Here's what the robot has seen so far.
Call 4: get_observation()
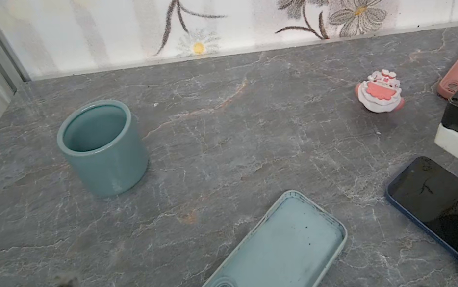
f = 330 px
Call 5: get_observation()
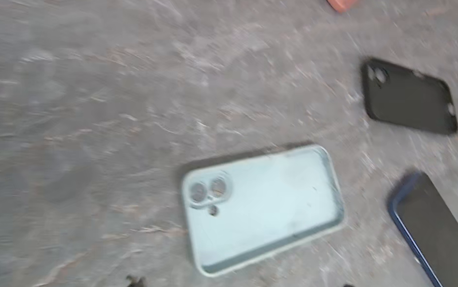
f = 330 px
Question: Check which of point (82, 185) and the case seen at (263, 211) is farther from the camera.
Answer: The case seen at (263, 211).

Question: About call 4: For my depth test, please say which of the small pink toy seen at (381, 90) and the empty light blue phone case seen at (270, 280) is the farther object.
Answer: The small pink toy.

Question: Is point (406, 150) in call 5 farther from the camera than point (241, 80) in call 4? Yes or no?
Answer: No.

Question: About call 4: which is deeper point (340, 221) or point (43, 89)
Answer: Point (43, 89).

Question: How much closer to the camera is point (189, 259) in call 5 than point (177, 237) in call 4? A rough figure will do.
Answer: 9 centimetres.

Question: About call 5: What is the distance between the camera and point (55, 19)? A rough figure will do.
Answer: 26 centimetres.

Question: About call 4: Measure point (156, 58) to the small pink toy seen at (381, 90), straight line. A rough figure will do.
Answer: 38 centimetres.

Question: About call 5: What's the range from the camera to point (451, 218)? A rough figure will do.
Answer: 37 centimetres.

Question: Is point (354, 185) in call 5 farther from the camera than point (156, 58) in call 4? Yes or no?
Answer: No.

